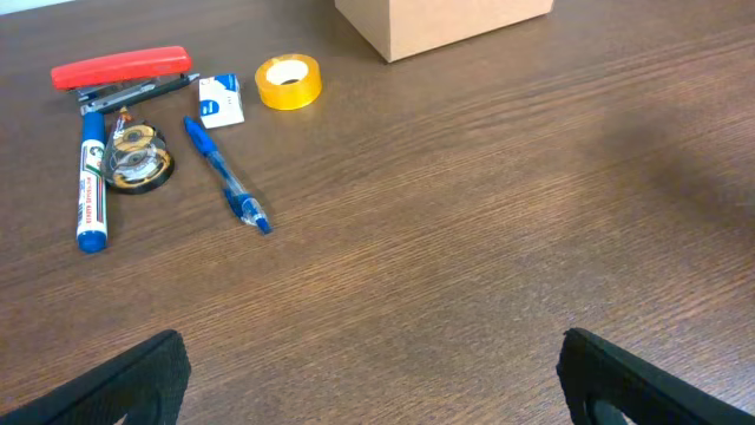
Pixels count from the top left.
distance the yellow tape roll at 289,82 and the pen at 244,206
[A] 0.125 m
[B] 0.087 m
A
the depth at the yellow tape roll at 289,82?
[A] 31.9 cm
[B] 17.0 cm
A
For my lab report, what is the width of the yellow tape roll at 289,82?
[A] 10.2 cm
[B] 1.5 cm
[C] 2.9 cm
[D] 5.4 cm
D
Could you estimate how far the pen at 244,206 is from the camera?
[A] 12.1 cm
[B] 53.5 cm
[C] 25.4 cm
C
